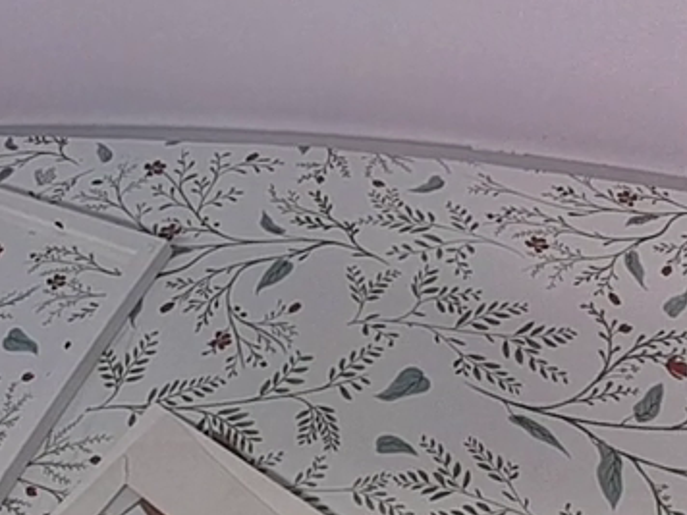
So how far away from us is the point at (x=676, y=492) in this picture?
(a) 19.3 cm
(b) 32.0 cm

(b) 32.0 cm

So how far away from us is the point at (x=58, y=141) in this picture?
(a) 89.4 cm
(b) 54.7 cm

(b) 54.7 cm

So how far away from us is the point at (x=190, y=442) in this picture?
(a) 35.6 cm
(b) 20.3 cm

(a) 35.6 cm

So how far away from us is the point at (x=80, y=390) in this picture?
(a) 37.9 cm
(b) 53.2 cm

(a) 37.9 cm

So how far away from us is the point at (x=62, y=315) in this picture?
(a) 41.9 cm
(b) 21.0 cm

(a) 41.9 cm

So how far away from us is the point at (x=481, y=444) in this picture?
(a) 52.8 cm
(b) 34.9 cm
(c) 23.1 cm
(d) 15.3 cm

(b) 34.9 cm

